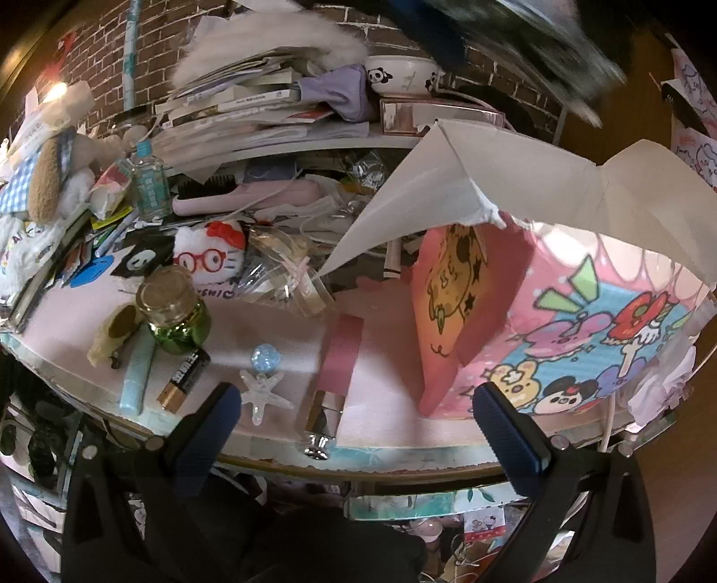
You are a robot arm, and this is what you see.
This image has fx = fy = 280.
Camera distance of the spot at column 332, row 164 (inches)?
14.8
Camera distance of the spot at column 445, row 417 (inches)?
5.7
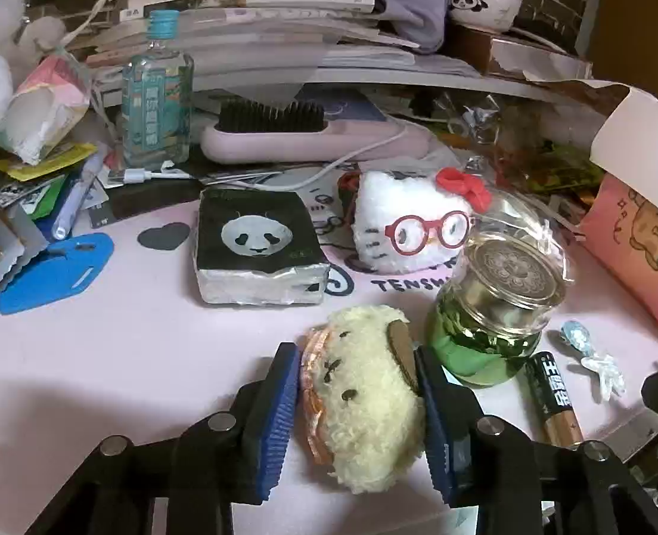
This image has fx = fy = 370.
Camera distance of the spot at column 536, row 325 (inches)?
4.5
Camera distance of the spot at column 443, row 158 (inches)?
12.2
